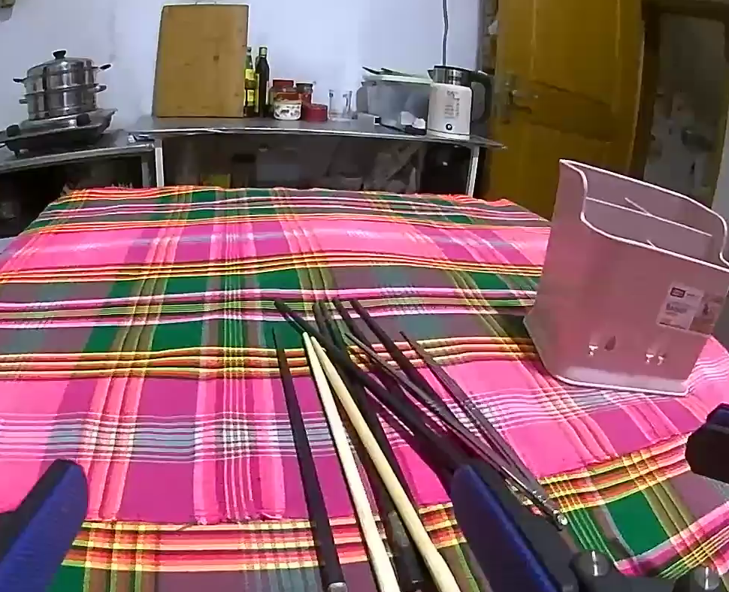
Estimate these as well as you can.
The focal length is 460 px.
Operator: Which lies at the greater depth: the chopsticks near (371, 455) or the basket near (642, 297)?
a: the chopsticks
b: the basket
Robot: b
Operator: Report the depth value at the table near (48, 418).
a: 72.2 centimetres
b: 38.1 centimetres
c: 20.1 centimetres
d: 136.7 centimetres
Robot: c
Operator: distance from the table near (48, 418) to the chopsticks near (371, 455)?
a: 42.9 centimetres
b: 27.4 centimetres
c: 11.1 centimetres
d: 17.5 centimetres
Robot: d
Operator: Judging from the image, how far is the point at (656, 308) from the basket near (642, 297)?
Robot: 1.7 centimetres.
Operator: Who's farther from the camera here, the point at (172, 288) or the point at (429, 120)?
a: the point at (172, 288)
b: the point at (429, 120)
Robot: b
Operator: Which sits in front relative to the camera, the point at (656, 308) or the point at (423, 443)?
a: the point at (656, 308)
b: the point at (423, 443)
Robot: b
